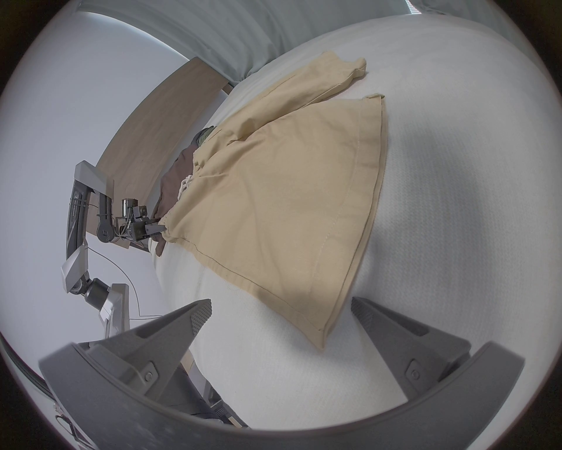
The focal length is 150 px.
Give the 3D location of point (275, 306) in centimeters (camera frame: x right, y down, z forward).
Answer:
(-0.4, 6.4, 11.3)

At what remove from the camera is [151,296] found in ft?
2.648

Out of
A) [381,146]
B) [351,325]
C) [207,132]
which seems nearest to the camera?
[351,325]

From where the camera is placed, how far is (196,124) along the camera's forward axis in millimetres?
883

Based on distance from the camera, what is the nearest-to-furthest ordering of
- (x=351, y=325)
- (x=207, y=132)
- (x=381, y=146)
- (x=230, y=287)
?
(x=351, y=325) < (x=381, y=146) < (x=230, y=287) < (x=207, y=132)

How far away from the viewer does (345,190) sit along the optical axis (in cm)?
11.1

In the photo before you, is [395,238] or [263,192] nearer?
[395,238]

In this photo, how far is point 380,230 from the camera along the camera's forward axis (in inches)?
3.42

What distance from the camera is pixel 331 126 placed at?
13.9 centimetres

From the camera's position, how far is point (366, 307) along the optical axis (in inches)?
2.44

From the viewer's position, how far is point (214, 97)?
0.923 metres

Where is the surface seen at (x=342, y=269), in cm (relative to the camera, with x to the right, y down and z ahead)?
(3.9, 2.8, 9.1)

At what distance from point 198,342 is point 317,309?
0.595 ft

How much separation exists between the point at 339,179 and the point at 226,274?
0.149 meters

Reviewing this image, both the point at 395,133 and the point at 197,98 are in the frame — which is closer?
the point at 395,133

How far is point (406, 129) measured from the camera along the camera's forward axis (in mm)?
91

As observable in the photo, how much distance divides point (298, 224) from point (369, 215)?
5.6cm

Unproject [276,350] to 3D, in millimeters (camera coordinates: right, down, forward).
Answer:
(-3, 98, 99)

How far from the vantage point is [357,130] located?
12.1cm

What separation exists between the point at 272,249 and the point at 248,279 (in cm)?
3.9

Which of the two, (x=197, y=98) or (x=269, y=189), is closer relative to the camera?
(x=269, y=189)

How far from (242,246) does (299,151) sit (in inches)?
4.74

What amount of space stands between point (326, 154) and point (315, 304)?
12.7 centimetres
